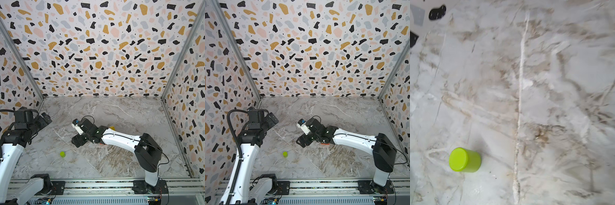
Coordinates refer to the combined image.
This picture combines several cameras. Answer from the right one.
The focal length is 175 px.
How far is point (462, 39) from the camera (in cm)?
34.2
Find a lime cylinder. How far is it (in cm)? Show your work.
Position in the image: (464, 160)
Edges: (448, 159), (481, 161)
Span in pixels = sqrt((481 - 448)^2 + (161 - 159)^2) = 33 px
Actual span: about 4.5 cm
Distance from the camera = focal length * actual span / span in pixels = 175 * 4.5 / 33 = 23.9 cm
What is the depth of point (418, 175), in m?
0.292
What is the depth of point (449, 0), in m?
0.432
